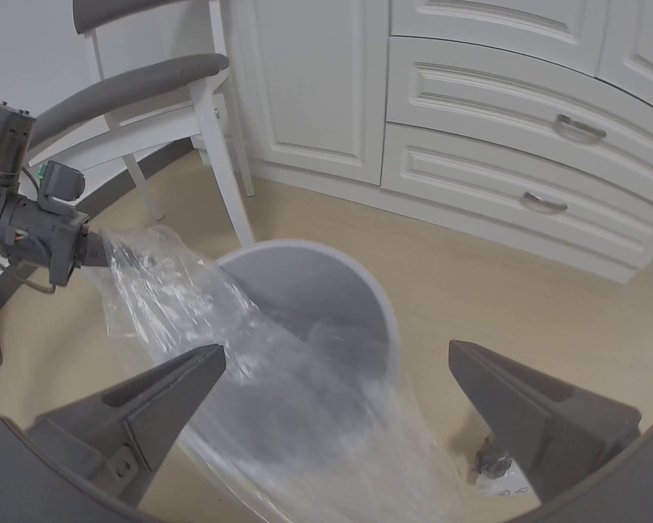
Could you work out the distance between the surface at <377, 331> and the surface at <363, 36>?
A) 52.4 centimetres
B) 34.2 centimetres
A
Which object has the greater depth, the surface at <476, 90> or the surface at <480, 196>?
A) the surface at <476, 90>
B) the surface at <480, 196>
B
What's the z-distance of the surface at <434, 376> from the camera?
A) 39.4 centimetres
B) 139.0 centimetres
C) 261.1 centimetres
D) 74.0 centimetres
A
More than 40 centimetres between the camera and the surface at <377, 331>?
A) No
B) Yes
A
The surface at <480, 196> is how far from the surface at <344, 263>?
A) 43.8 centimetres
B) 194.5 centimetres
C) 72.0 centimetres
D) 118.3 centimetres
A
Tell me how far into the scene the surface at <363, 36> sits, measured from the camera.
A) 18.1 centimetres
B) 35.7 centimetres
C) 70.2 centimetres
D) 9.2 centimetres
B
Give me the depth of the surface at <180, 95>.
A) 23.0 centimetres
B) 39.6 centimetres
A
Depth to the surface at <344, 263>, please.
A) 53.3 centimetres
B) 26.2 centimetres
B
